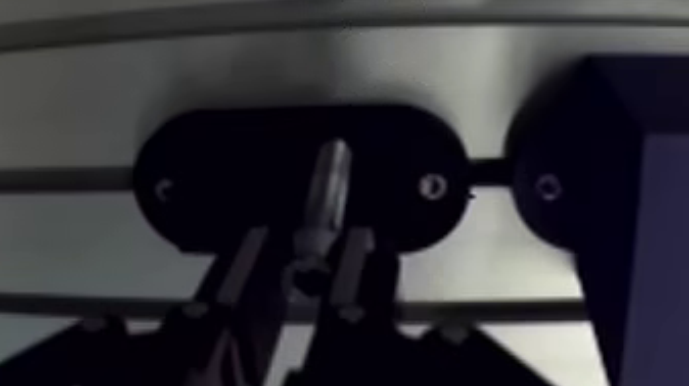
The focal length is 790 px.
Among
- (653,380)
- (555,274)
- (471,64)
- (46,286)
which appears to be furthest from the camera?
(46,286)

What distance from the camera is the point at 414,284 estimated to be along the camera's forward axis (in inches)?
10.03

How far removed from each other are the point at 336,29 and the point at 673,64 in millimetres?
97

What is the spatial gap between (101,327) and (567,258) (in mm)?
158

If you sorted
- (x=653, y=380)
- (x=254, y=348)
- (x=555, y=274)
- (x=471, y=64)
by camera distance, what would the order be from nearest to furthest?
1. (x=254, y=348)
2. (x=653, y=380)
3. (x=471, y=64)
4. (x=555, y=274)

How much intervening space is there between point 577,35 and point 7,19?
0.587 ft

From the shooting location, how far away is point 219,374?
0.134 m

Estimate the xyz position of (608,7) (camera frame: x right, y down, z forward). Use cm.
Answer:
(7.6, -5.5, 21.6)

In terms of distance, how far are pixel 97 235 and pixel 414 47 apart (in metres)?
0.127

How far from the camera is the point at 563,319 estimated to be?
25.5 cm

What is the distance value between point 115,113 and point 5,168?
0.051 m

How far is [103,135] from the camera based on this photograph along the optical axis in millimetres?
248

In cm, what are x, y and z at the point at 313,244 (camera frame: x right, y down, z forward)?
(-0.7, 1.1, 17.6)

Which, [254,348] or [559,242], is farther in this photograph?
[559,242]

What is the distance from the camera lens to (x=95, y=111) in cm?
24.5

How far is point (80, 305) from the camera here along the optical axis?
0.279 meters

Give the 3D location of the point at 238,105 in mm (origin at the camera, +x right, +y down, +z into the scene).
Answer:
(-33, -27, 238)

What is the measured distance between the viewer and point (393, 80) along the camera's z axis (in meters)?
0.229

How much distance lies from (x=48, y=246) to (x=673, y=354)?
20.9 centimetres

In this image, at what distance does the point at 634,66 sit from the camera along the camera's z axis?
0.663 feet

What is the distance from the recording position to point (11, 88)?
0.246m

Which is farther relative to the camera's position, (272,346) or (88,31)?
(88,31)
